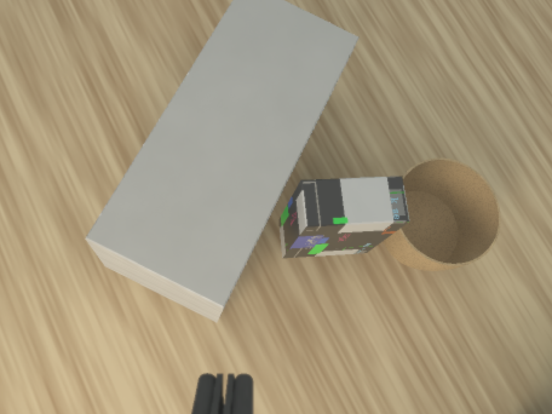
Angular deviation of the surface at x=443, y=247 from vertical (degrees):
90
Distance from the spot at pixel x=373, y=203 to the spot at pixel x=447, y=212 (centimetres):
12
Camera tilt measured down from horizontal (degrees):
72
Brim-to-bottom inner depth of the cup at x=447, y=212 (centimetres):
5
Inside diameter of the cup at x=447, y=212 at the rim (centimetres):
7
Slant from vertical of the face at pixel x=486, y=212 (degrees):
4
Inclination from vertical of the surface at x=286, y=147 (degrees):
90
